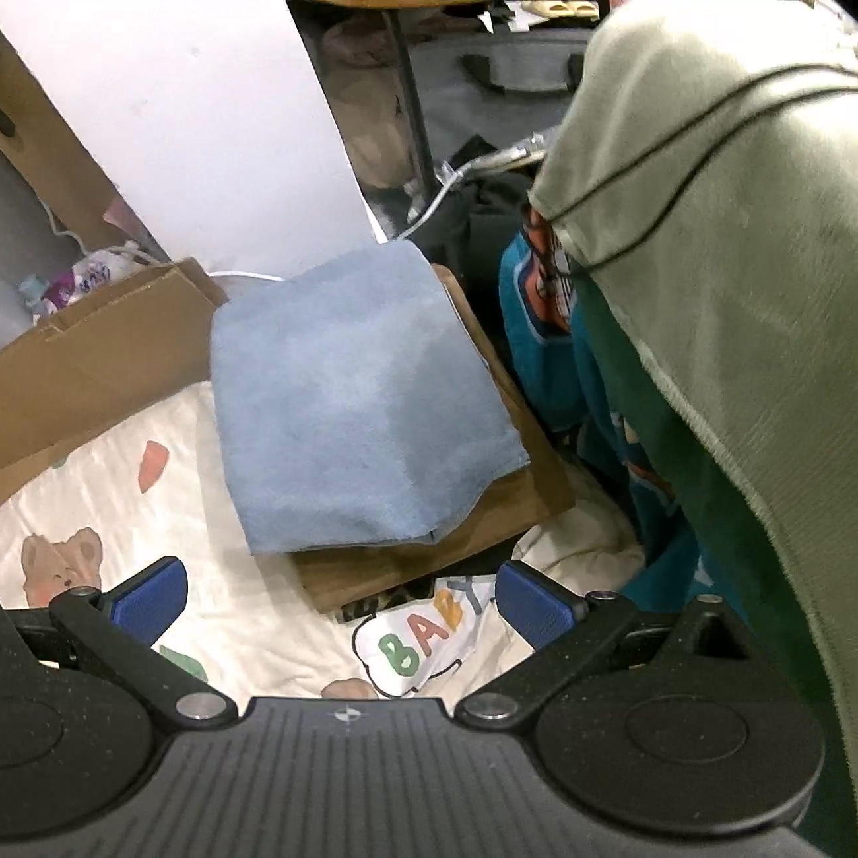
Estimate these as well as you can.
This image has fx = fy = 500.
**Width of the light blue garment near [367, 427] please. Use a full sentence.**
For the light blue garment near [367, 427], the width is 25.4 cm.

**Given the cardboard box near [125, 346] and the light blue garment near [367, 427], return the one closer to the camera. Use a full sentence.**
The nearer to the camera, of the cardboard box near [125, 346] and the light blue garment near [367, 427], is the light blue garment.

